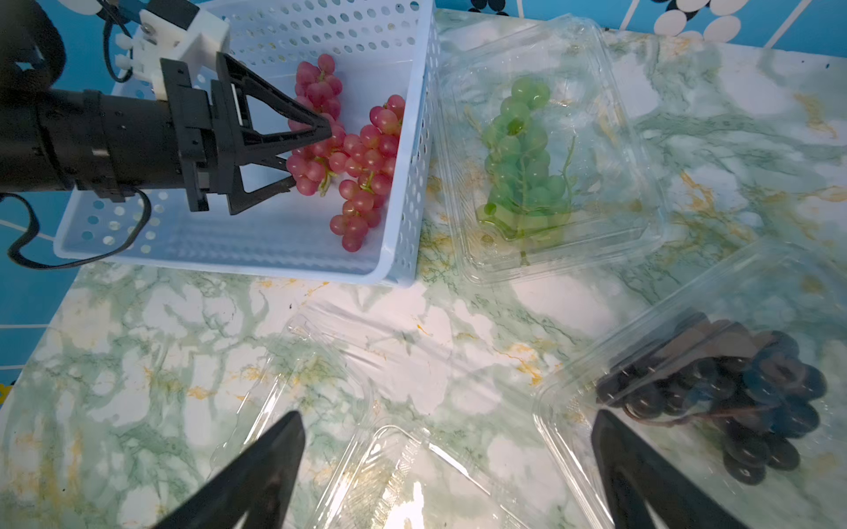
[request] Across the image, toward the container at (554, 195), which way does the basket at (377, 35) need to go? Left or right?
[reply] right
[request] Does the container at (554, 195) have a width larger than 38 cm?
[reply] no
[request] Up or down in the image: which way must the container at (554, 195) move to reach the basket at (377, 35)?
[reply] up
